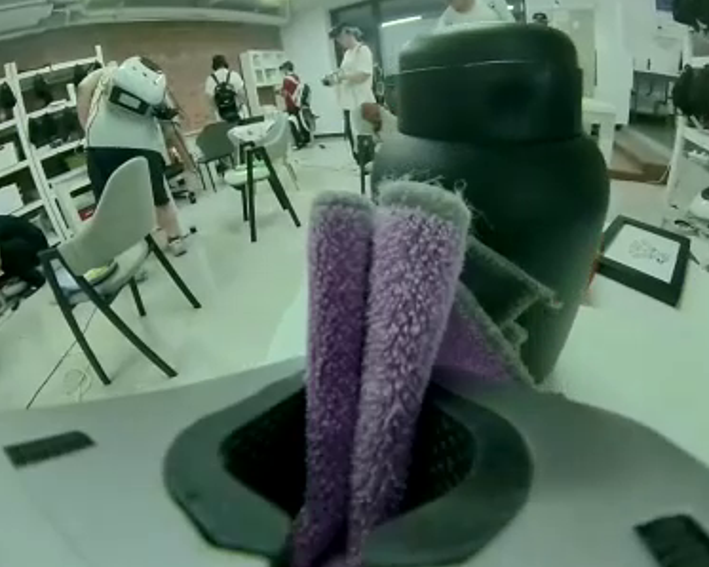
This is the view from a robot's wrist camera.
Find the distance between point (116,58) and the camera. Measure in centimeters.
231.5 centimeters.
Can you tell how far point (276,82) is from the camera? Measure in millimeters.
4269 millimeters.
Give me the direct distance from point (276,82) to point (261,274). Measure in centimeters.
451.7 centimeters.
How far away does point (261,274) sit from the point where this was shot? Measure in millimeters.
1599 millimeters.
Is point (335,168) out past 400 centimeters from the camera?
No.
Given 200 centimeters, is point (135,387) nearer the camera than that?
Yes.
